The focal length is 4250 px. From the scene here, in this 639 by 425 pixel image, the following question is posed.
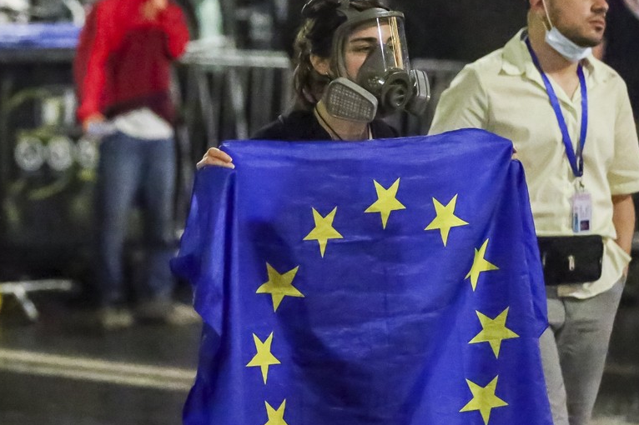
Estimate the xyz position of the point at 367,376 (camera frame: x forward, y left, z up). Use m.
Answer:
(9.61, -0.11, -0.37)

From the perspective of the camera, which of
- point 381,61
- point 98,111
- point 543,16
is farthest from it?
point 98,111

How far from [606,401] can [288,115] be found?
9.94 m

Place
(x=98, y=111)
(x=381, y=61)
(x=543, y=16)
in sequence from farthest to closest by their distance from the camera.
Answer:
(x=98, y=111) > (x=543, y=16) > (x=381, y=61)

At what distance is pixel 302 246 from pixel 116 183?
49.1 feet

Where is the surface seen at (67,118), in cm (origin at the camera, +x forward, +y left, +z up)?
(2570, 153, 57)

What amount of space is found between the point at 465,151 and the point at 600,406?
943cm

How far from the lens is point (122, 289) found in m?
25.4

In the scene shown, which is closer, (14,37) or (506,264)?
(506,264)

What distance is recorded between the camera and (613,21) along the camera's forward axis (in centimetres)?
2288

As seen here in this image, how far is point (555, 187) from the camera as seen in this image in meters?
12.0

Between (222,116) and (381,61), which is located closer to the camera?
(381,61)

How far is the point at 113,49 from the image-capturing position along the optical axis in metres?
23.9

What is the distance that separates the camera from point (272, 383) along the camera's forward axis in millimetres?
9432

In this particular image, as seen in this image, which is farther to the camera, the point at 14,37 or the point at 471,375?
the point at 14,37

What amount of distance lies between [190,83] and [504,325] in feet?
56.2

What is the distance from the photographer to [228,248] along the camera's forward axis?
369 inches

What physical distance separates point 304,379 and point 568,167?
264 centimetres

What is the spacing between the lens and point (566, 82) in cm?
1213

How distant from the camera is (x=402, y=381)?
31.8ft

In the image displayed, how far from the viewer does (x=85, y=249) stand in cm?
2603

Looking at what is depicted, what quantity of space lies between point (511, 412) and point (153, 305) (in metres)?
14.9

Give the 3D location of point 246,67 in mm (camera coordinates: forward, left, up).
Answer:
(27605, 474, 946)
